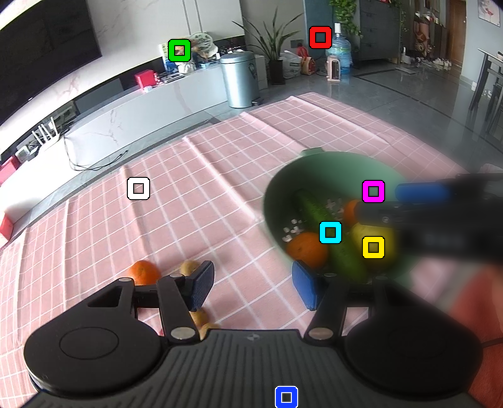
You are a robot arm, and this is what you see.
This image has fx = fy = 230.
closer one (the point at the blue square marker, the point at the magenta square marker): The point at the blue square marker.
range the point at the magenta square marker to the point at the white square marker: 42.9 cm.
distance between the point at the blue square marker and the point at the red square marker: 289.8 cm.
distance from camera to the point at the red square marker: 202.3 cm.
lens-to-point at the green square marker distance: 140.2 cm.
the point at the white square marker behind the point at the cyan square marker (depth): 18.5 cm.
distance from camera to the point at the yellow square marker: 23.4 cm.
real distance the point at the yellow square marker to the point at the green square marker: 183.3 cm.
